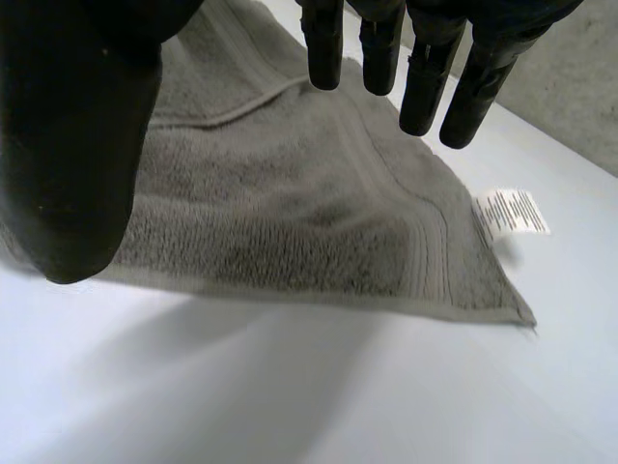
The distance from the camera to the spot at (427,347) is 251 mm.
The distance from the camera to the spot at (428,333) is 258 mm.
The distance from the camera to the spot at (590,438) is 244 mm.
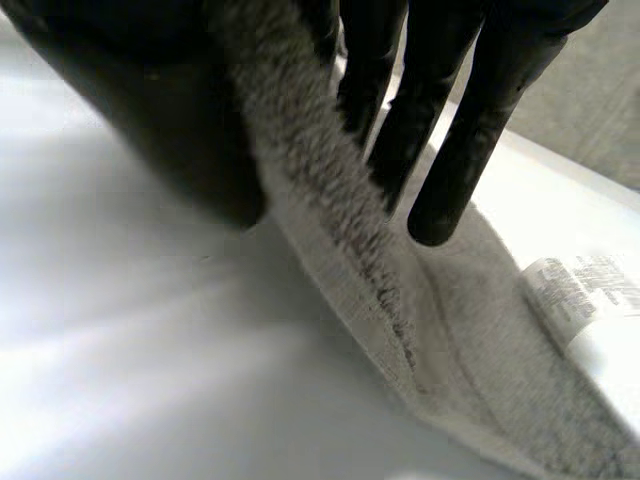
The distance from the camera to the spot at (171,461) is 146 mm.
The distance from the camera to the spot at (306,367) is 183 mm.
The distance from the camera to the spot at (244,426) is 160 mm.
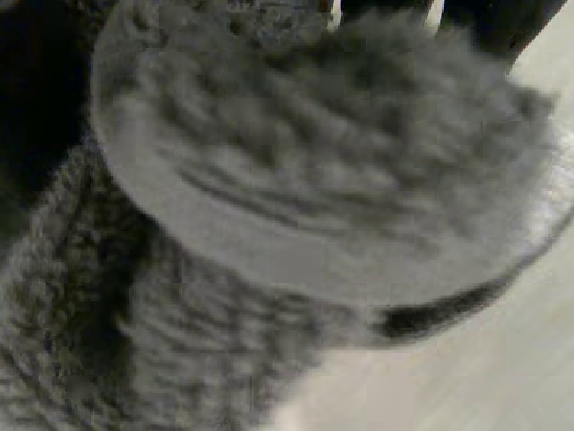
The distance from the camera to the spot at (447,417) is 565 mm.
The distance from the camera to the spot at (490,386) is 566 mm.
The distance from the camera to the spot at (441,379) is 574 mm.
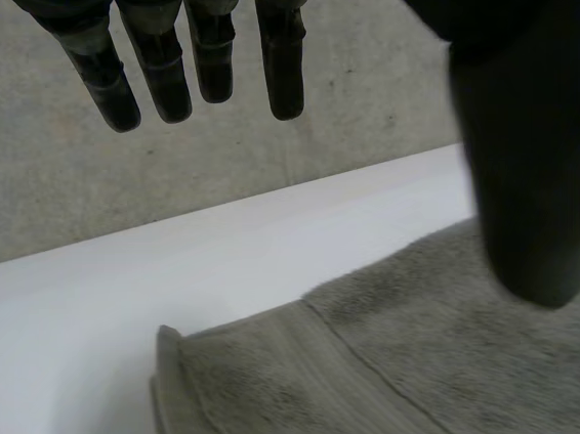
The distance from the camera to the spot at (402,122) is 746 mm.
The distance from the camera to the spot at (188,221) is 572 mm.
The distance from the camera to the spot at (450,208) is 461 mm.
